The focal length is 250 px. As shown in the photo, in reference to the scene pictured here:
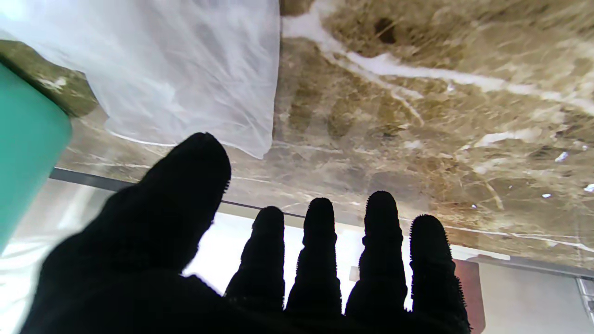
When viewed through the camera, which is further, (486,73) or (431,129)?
(431,129)

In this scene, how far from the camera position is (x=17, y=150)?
0.156 metres

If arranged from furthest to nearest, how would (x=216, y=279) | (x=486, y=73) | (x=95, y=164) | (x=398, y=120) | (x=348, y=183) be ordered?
(x=216, y=279), (x=95, y=164), (x=348, y=183), (x=398, y=120), (x=486, y=73)

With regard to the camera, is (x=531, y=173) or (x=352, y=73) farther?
(x=531, y=173)

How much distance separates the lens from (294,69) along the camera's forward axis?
11.5cm

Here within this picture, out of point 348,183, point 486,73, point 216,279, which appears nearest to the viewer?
point 486,73

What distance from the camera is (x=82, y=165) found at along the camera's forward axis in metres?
0.340

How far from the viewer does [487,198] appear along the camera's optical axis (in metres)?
0.182

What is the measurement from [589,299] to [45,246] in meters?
0.778

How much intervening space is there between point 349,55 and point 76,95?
0.195 m

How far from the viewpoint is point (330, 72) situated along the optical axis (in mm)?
112

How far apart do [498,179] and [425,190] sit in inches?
1.84

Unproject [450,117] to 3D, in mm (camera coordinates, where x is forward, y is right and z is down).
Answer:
(120, 71, -26)

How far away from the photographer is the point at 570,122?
10.6 cm

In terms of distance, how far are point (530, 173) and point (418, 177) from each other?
0.198ft

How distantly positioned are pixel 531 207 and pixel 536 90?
124 millimetres

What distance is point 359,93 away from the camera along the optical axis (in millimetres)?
119

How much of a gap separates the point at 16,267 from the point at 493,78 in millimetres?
633

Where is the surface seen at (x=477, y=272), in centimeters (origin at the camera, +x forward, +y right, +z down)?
(34.3, 24.1, 13.8)

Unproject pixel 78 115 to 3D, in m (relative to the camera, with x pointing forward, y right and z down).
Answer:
(0.204, -0.181, -0.046)

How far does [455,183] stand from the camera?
0.173 metres

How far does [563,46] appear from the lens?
8.0cm

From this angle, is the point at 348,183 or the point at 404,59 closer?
the point at 404,59
